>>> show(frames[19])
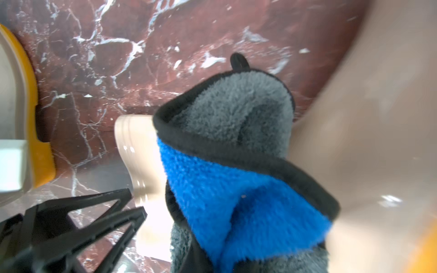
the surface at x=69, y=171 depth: 25.2 cm.
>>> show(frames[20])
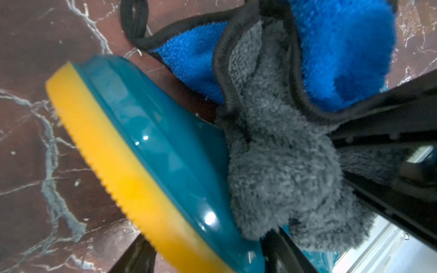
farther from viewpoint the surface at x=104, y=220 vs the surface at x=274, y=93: The surface at x=104, y=220.
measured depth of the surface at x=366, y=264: 25.3 cm.
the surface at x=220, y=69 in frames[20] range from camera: 8.5 cm.
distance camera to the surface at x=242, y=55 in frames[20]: 8.5 cm.
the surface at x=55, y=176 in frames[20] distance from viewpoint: 10.9 cm.
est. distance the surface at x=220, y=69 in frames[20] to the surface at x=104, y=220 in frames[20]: 11.9 cm.
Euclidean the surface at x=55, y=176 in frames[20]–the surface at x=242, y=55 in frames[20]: 12.8 cm.
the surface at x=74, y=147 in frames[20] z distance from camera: 11.2 cm.
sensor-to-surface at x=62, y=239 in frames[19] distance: 11.7 cm.
